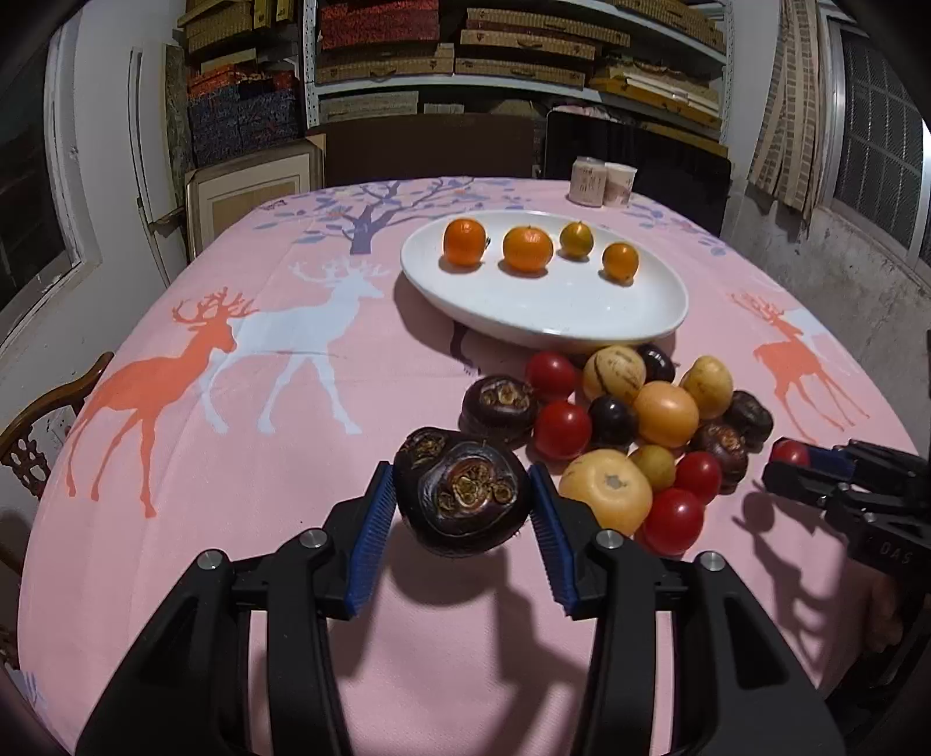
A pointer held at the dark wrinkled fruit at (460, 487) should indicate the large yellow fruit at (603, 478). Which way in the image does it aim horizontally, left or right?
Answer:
right
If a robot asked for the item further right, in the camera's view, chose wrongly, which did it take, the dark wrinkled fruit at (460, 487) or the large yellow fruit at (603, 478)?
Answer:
the dark wrinkled fruit
